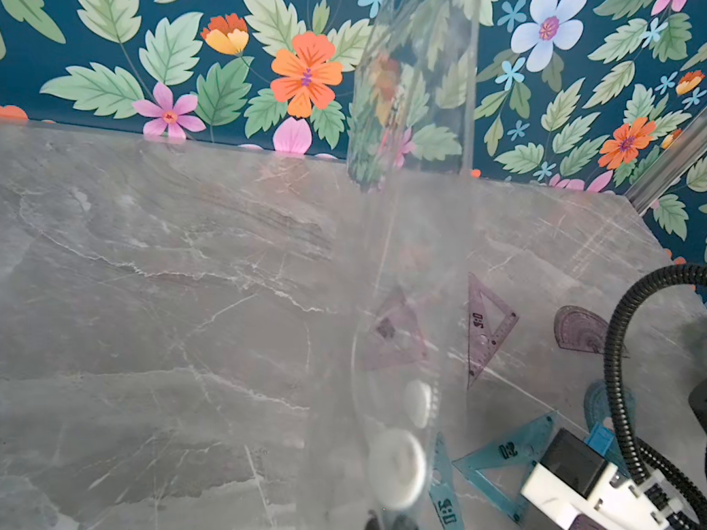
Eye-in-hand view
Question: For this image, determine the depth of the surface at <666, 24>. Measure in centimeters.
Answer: 51.5 cm

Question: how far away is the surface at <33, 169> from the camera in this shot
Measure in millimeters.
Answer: 396 mm

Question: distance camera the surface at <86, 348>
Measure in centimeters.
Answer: 32.1 cm

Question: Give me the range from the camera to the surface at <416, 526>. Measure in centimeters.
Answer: 8.2 cm

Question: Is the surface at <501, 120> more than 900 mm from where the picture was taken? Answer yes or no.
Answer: no

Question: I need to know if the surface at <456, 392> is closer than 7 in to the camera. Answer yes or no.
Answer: no

